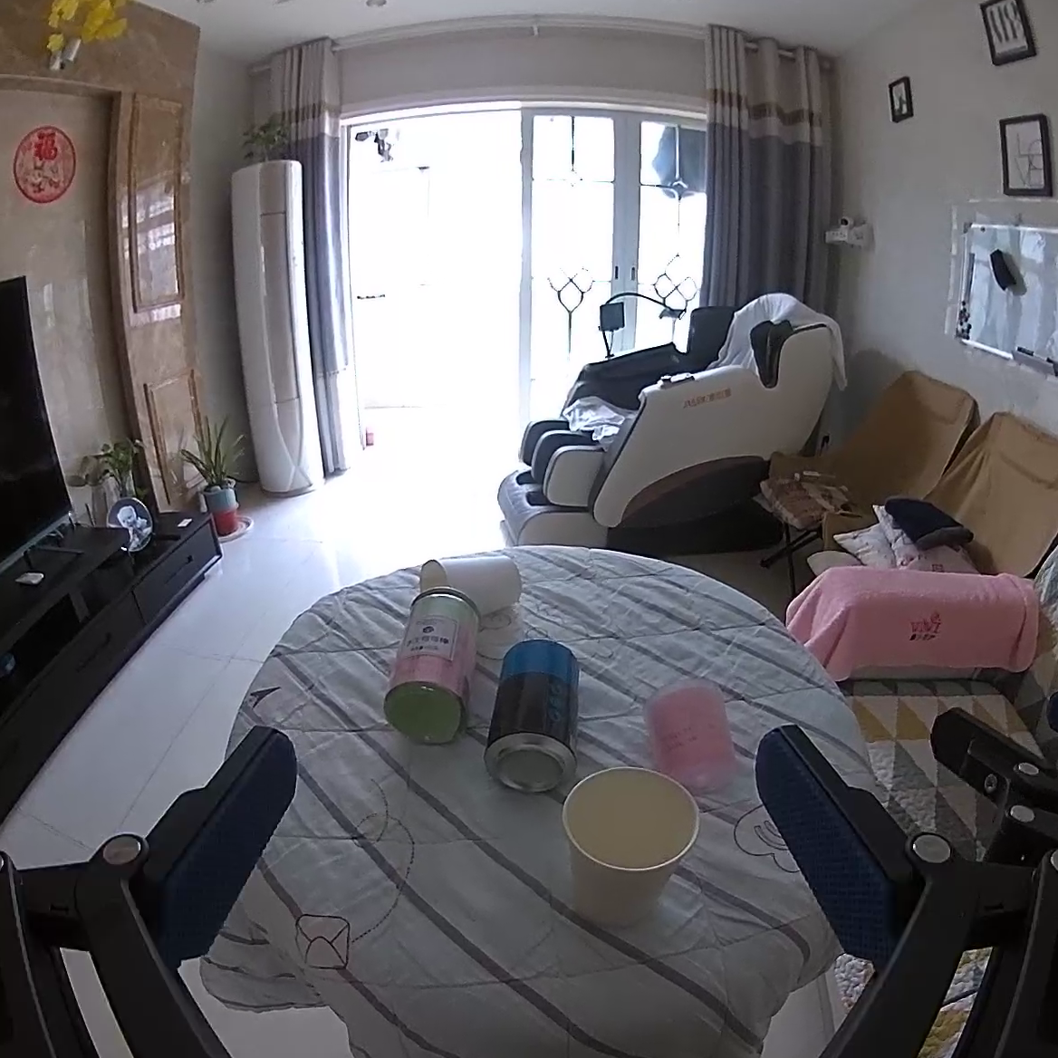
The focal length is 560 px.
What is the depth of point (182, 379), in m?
2.049
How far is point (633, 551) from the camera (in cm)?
212.7
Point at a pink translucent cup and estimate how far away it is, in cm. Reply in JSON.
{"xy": [689, 736], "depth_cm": 36.8}
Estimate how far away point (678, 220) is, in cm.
247.4
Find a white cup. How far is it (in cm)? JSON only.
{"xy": [472, 585], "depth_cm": 54.3}
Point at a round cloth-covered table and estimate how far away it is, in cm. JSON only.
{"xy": [445, 952], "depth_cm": 27.4}
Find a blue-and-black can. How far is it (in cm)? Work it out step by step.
Pixel: (535, 716)
Opposite edges: (491, 715), (577, 717)
Size in the image = sqrt((577 - 491)^2 + (717 - 715)^2) = 86 px
Actual size ≈ 6.2 cm
Depth = focal length * actual size / size in the image = 560 * 6.2 / 86 = 40.4 cm
